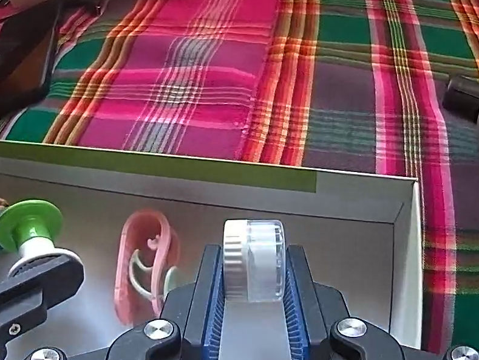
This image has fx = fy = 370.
1. Along the viewing direction, how far away is the pink clip? Answer in centimeters.
About 14 centimetres from the camera.
2. Measure the straight-line distance from the white ribbed lid at (255,259) to the spool at (30,230). Answer in centimeters.
Estimated: 10 centimetres.
3. How far does the spool lie from the point of view of this shot? Answer in centimeters.
Its depth is about 14 centimetres.
4. Do you know how wide the white ribbed lid is? Answer in centimeters.
2 centimetres, roughly.
5. What is the distance between the camera and the white ribbed lid? Answer in centimeters.
11 centimetres or so.
